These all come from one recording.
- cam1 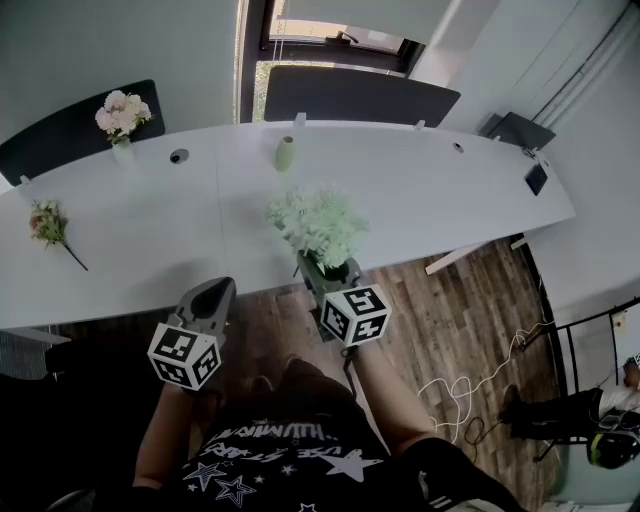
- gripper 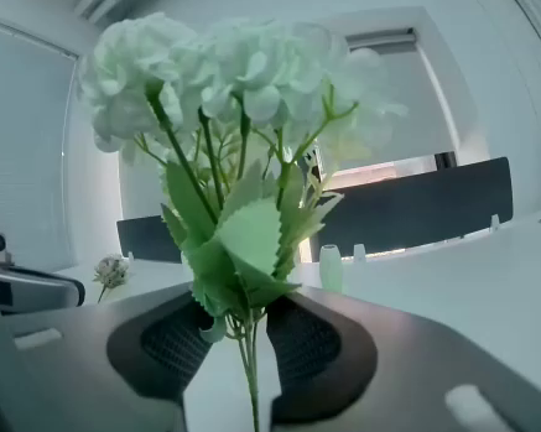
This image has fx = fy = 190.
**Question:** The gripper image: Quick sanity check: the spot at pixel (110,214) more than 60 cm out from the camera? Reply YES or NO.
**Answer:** YES

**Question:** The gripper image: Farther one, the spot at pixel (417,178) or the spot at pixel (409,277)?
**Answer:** spot at pixel (417,178)

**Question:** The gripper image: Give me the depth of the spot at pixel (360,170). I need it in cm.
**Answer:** 81.8

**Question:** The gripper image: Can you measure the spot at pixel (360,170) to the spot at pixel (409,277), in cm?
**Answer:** 54.7

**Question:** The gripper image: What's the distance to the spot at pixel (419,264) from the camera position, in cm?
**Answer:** 46.8

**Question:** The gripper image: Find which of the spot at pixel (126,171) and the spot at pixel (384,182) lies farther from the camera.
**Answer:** spot at pixel (126,171)

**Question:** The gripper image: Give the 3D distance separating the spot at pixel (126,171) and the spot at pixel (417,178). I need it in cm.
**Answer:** 161.1

